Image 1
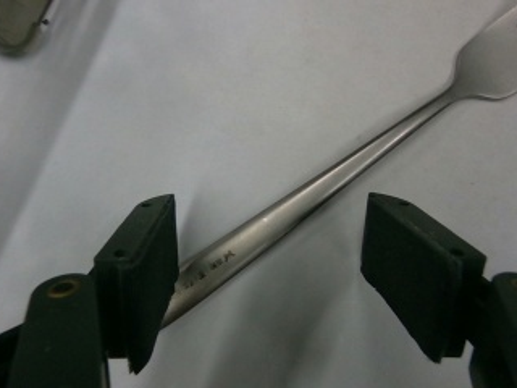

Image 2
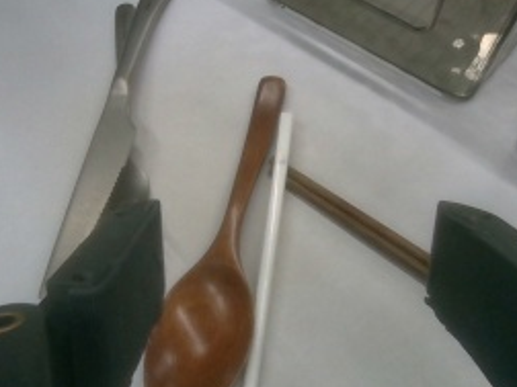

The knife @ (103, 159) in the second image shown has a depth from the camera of 0.217 m.
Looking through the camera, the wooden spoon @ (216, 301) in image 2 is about 0.179 m away.
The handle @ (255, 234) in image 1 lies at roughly 0.112 m from the camera.
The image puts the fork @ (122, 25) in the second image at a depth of 0.288 m.
